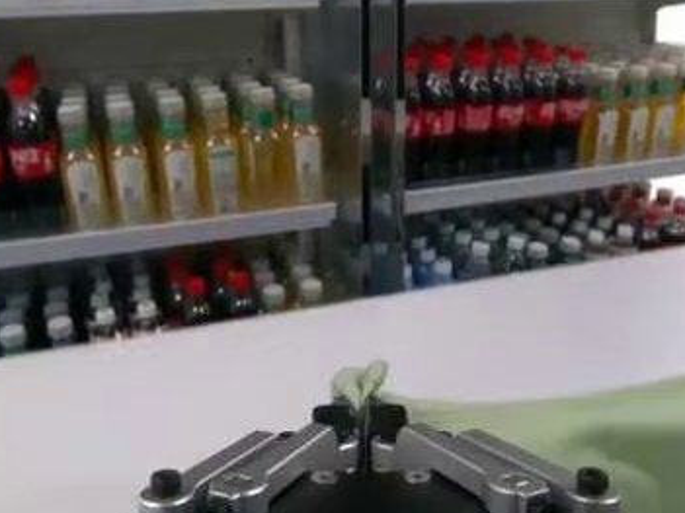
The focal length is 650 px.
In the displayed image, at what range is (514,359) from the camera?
0.500m

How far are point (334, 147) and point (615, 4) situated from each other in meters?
0.973

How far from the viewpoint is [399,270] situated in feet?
3.606

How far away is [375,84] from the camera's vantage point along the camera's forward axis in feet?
3.256

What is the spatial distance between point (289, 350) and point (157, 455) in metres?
0.148

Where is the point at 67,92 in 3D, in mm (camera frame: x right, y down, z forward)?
(-449, -266, 1030)

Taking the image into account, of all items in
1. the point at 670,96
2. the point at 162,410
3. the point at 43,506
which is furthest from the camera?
the point at 670,96

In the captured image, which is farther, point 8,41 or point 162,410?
point 8,41

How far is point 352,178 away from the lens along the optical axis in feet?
3.469

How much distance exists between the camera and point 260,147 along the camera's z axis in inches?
41.98

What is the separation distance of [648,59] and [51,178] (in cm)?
120.4

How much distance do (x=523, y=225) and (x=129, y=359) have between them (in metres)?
1.114

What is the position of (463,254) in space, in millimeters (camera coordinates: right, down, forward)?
(239, -4, 1291)

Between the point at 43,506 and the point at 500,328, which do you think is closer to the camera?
the point at 43,506

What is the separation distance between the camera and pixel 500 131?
1.220m

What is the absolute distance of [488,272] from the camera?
1.271m

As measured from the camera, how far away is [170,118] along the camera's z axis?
3.299 feet

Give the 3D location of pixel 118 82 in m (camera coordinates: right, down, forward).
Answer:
(-0.416, -0.321, 1.175)

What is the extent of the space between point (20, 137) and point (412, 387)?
2.465 feet

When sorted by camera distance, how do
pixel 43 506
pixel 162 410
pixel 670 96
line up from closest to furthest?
pixel 43 506, pixel 162 410, pixel 670 96

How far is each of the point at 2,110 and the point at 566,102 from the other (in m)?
0.991

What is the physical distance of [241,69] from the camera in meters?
1.304

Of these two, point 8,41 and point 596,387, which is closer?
point 596,387
